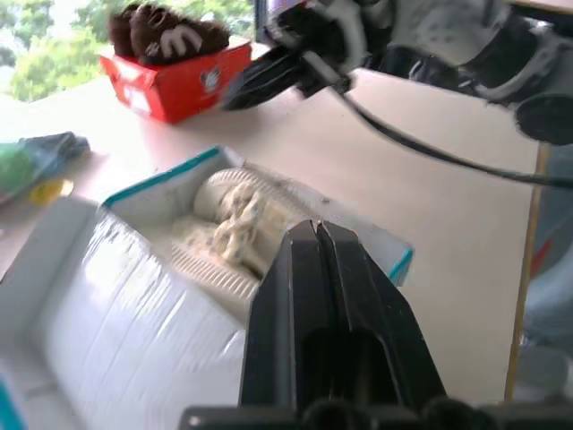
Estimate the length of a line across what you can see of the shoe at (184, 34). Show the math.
Real size ≈ 15.0 cm
Endpoints: (131, 34), (229, 34)
Size in the image = 229 − 131 = 98 px
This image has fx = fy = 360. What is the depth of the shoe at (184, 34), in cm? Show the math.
Depth = focal length × real size ÷ size in the image = 360 × 15.0 ÷ 98 = 55.1 cm
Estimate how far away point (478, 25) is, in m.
0.26
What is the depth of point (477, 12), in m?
0.26
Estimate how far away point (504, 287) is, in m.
0.34
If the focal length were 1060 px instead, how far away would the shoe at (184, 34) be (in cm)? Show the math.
Depth = focal length × real size ÷ size in the image = 1060 × 15.0 ÷ 98 = 162.2 cm
